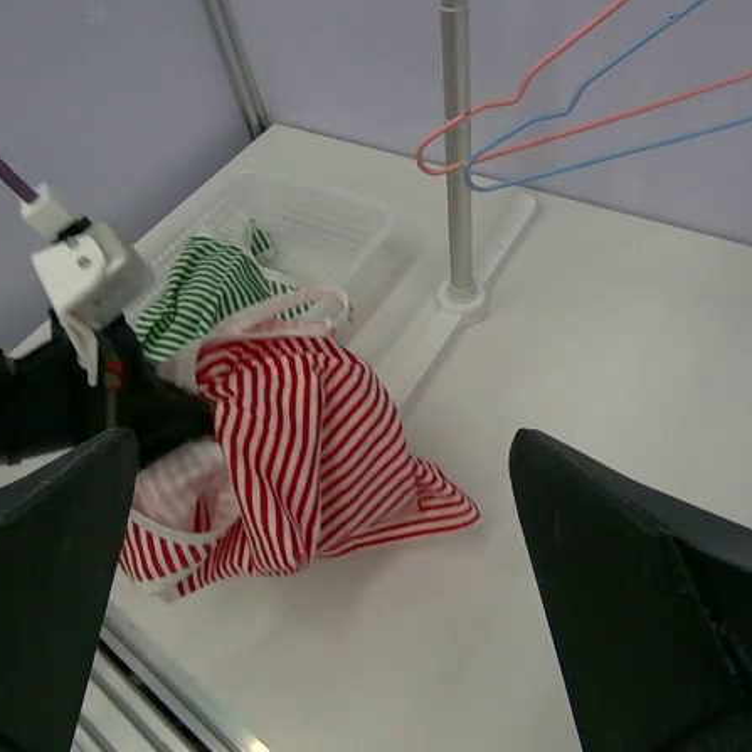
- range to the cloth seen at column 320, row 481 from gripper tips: 31.4 cm
